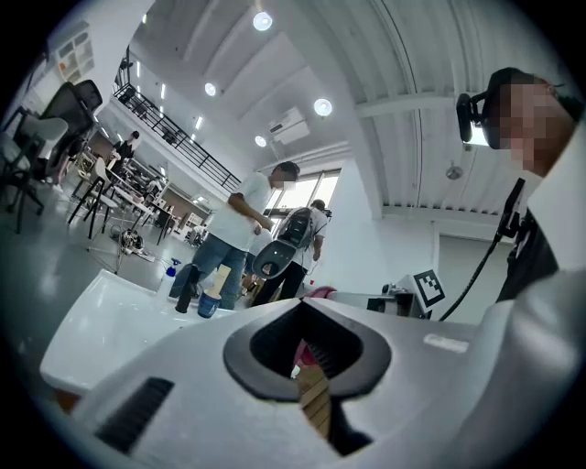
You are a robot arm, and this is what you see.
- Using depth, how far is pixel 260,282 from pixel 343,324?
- 279 cm.
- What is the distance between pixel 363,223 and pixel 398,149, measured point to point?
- 151 cm.
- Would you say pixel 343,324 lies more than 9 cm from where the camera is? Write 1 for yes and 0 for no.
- 0
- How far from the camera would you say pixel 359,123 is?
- 120 cm.
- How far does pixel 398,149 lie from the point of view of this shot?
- 145 cm.
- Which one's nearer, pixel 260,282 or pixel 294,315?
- Pixel 294,315.
